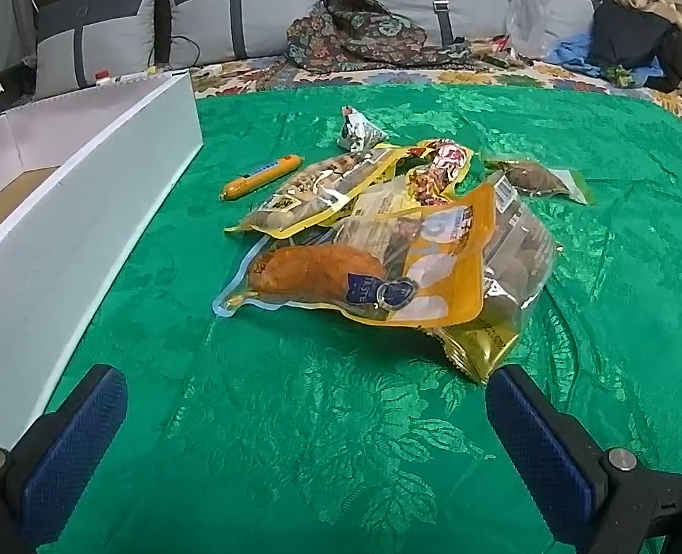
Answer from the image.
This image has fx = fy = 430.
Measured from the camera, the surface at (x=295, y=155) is 42 centimeters away.
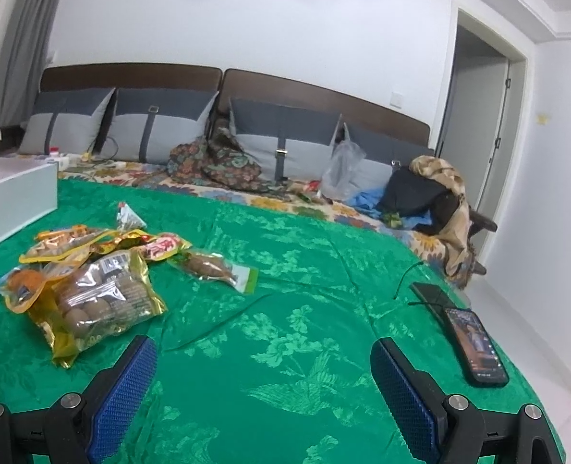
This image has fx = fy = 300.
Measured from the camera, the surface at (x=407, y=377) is 8 centimeters away.
